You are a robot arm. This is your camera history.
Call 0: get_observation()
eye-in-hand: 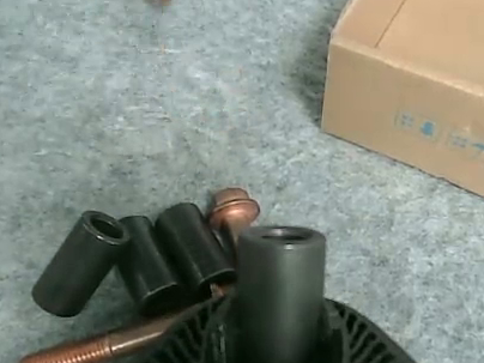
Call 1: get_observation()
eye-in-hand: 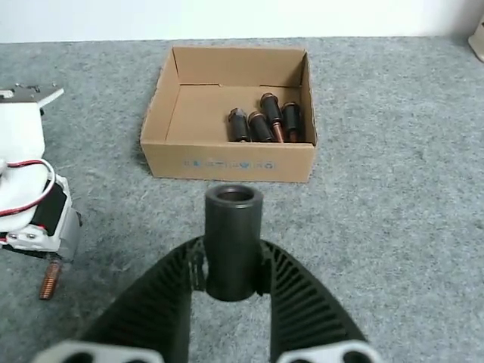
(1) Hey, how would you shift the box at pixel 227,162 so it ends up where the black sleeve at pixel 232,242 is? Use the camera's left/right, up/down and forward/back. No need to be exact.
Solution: Right: 15 millimeters, then down: 37 millimeters, then back: 204 millimeters.
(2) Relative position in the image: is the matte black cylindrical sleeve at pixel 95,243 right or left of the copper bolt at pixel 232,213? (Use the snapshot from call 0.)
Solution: Left.
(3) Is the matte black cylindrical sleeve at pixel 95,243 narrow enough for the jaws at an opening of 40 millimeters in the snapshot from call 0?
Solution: Yep.
